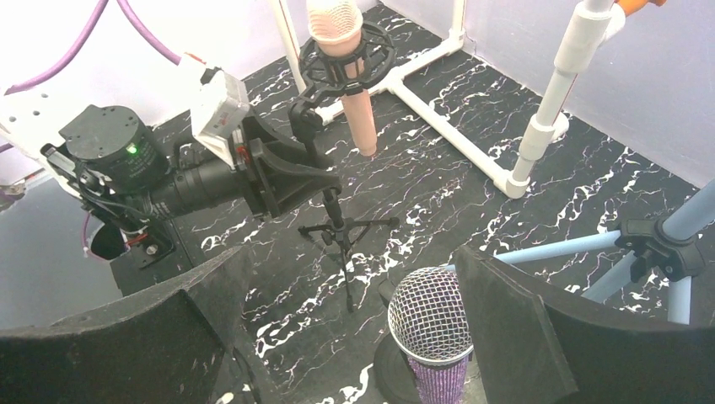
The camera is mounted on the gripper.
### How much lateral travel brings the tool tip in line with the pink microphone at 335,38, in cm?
1.5 cm to the left.

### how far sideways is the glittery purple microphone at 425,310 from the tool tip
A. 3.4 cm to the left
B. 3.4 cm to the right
B. 3.4 cm to the right

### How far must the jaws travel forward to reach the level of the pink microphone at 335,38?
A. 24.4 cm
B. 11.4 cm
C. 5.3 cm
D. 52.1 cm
A. 24.4 cm

